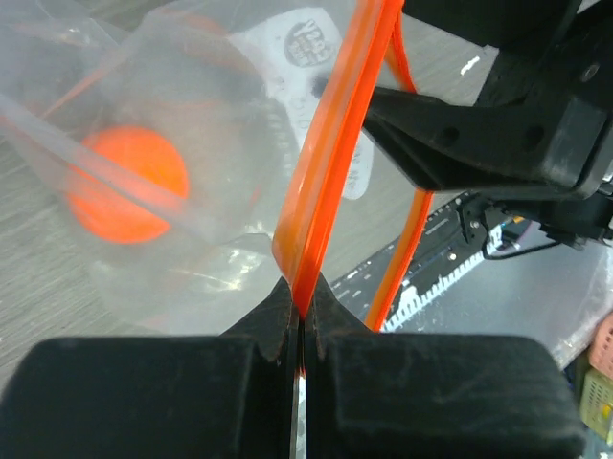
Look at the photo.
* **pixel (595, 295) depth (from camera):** 80.7 cm
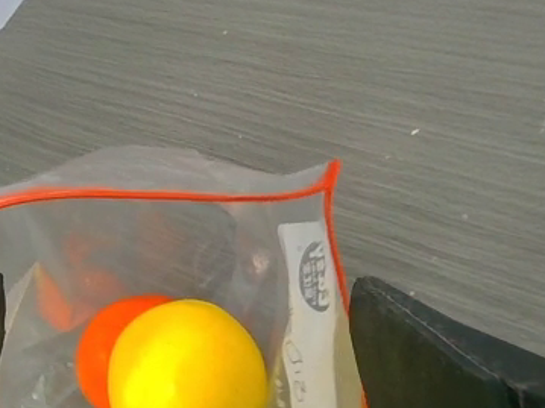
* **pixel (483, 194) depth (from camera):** 41.6 cm
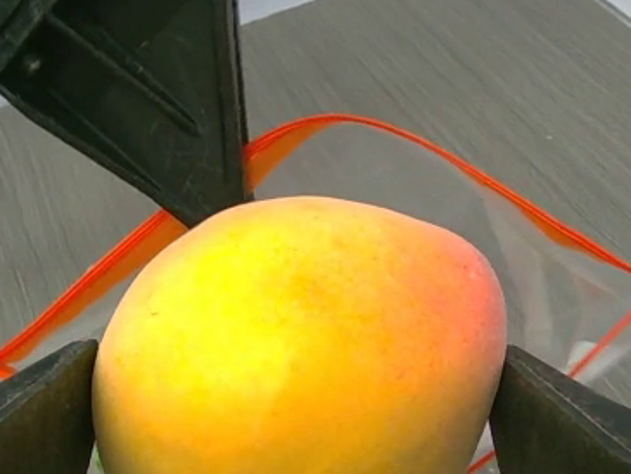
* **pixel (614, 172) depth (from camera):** 54.0 cm
